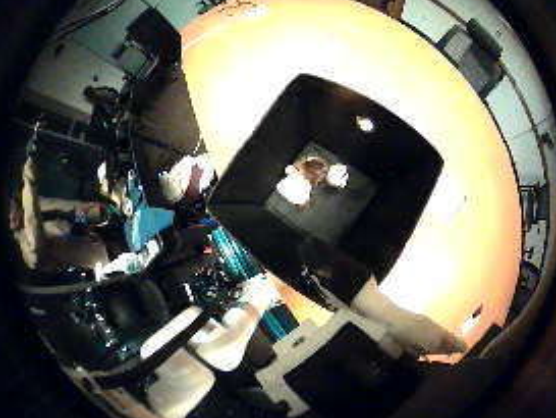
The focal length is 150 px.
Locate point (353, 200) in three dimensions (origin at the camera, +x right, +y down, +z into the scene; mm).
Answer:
(234, -22, 446)

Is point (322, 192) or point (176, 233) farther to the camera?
point (176, 233)

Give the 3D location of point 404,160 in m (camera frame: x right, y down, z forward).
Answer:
(0.255, -0.092, 0.240)

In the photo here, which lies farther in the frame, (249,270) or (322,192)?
(249,270)

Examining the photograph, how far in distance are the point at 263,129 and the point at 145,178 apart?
725 mm

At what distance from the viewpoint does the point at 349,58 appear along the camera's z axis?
1.401 feet

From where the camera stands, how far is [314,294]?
21.1 cm

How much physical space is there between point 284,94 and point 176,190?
1.251 metres

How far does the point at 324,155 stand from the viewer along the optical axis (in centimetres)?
46.5

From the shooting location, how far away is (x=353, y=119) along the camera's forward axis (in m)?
0.247

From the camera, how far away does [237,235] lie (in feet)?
0.774

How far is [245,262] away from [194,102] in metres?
0.802

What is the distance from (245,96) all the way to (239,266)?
27.63 inches

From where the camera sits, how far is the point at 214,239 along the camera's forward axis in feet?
2.024

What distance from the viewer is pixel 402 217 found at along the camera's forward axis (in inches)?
8.20

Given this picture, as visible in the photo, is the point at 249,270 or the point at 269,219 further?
the point at 249,270

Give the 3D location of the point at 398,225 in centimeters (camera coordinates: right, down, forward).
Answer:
(19.5, 3.2, 20.9)

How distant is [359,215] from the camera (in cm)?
44.2

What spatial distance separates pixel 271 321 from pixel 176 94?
10.341ft

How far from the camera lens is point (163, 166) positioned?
1.722m

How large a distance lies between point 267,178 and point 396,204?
0.995 feet
